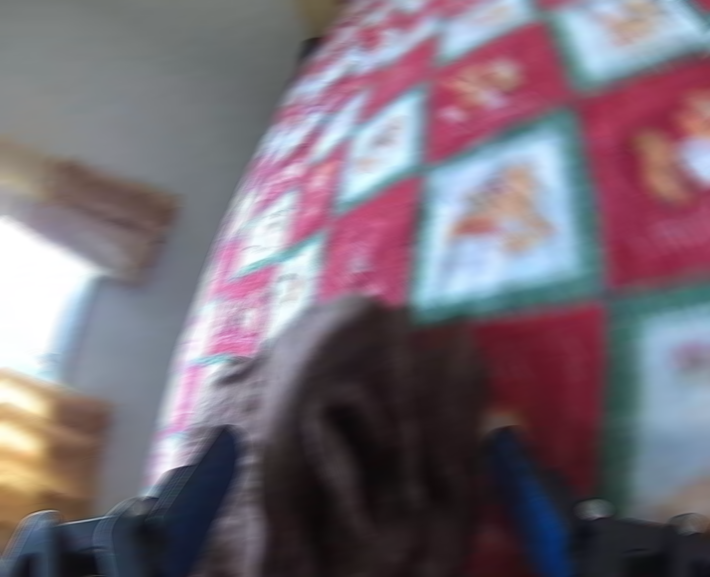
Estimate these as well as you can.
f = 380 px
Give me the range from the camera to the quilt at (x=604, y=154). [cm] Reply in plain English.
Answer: The quilt at (x=604, y=154) lies at roughly 11.5cm from the camera.
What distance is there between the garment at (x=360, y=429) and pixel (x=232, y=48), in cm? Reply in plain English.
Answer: A string stretched from the garment at (x=360, y=429) to pixel (x=232, y=48) would measure 207.6cm.
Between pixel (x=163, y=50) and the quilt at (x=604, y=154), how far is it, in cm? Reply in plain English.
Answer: The direct distance between the quilt at (x=604, y=154) and pixel (x=163, y=50) works out to 210.9cm.
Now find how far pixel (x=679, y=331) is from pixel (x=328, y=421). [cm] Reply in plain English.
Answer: The distance of pixel (x=328, y=421) from pixel (x=679, y=331) is about 10.8cm.
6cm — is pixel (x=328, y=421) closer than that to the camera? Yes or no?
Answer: No.
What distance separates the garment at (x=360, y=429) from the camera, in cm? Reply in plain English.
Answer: From the lens, the garment at (x=360, y=429) is about 11.0cm away.
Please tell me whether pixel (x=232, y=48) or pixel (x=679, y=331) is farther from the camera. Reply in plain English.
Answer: Of pixel (x=232, y=48) and pixel (x=679, y=331), the more remote from the camera is pixel (x=232, y=48).
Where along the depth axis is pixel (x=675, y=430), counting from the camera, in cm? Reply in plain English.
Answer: The camera's distance to pixel (x=675, y=430) comes out to 6.6cm.
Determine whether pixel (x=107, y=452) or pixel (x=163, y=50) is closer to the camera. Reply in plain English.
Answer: Of pixel (x=107, y=452) and pixel (x=163, y=50), nearest the camera position is pixel (x=107, y=452).
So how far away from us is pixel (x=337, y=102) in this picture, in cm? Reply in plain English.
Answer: Pixel (x=337, y=102) is at a depth of 43.4cm.
